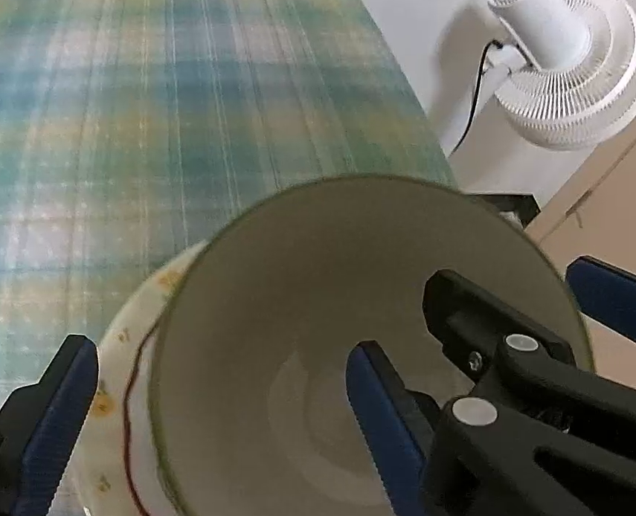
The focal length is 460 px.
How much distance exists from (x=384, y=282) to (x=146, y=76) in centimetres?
26.9

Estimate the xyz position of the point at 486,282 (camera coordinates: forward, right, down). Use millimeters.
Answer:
(140, 55, 8)

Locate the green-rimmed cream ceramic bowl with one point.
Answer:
[312, 419]

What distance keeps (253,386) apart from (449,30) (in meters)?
0.773

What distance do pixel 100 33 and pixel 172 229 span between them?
21.8 centimetres

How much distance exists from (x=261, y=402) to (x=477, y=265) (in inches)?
3.12

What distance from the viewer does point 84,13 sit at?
34.2cm

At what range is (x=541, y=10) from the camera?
48.0 centimetres

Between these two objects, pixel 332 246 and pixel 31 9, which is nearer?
pixel 332 246

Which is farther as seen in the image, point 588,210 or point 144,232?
point 588,210

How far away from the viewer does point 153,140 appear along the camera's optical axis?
0.945ft

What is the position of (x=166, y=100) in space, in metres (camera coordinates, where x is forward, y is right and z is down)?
(0.309, -0.109, -0.117)

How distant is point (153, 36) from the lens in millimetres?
344

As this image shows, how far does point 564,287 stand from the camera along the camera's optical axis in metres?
0.130

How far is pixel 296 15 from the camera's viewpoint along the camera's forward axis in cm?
40.5

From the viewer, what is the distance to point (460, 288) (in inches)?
4.50

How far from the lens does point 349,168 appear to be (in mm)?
318

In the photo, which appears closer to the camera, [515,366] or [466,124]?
[515,366]
